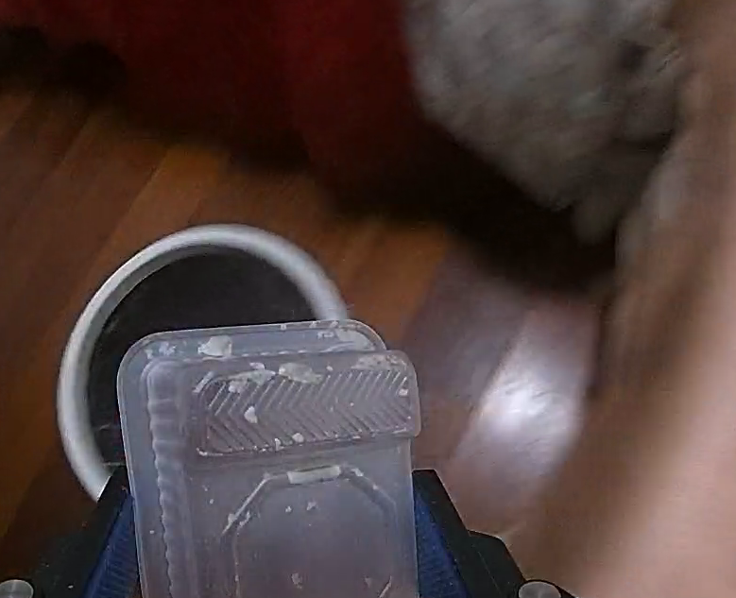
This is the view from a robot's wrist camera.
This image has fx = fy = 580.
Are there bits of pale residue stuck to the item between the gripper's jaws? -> Yes, several pale bits.
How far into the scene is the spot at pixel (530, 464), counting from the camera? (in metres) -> 0.604 m
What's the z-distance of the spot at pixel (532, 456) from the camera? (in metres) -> 0.607 m
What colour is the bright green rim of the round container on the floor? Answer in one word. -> White
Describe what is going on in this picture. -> A gripper holds a translucent plastic piece dotted with pale residue, in front of a round, white-rimmed container with a dark inside. The container stands on a shiny brown wooden floor. Something dark red and something grey are blurred at the top, and a blurry skin-toned shape fills the right side.
